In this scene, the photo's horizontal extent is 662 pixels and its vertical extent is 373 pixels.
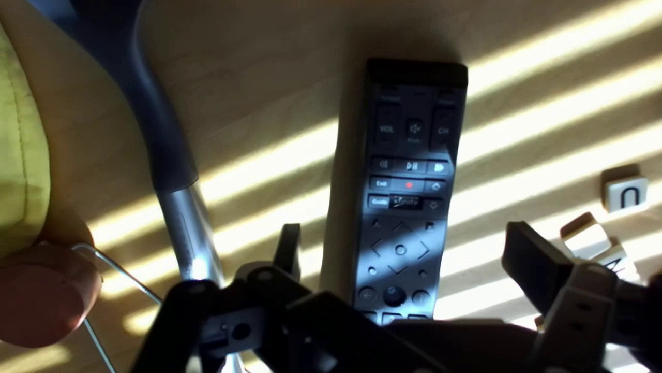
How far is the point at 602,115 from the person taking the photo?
18.2 centimetres

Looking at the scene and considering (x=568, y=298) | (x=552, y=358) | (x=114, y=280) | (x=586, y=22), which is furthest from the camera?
(x=114, y=280)

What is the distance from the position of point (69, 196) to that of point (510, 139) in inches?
9.09

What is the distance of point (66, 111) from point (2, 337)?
13.1 cm

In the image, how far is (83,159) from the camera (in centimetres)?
19.5

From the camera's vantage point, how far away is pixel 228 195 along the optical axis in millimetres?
201

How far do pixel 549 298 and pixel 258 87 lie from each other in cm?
14.7

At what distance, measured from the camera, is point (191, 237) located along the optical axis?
18.9cm

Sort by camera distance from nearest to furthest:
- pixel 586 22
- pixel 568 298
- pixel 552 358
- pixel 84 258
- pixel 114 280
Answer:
pixel 552 358, pixel 568 298, pixel 586 22, pixel 84 258, pixel 114 280

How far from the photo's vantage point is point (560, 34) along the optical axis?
6.61 inches

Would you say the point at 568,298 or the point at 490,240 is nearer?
the point at 568,298

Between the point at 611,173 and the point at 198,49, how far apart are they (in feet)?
0.692

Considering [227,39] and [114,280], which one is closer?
[227,39]

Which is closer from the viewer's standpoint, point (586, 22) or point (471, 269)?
point (586, 22)

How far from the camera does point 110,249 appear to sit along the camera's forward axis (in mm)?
217

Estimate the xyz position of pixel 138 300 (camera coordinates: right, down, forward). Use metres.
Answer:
(-0.118, 0.067, 0.230)

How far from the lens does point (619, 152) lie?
0.618 feet

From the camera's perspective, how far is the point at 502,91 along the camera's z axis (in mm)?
178

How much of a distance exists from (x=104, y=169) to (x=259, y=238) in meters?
0.088

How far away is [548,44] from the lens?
170 mm

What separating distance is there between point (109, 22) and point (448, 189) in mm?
150

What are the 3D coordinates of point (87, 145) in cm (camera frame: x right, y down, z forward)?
(-12.5, -2.2, 19.2)

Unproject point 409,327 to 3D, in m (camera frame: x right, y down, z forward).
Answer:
(0.019, 0.034, 0.094)
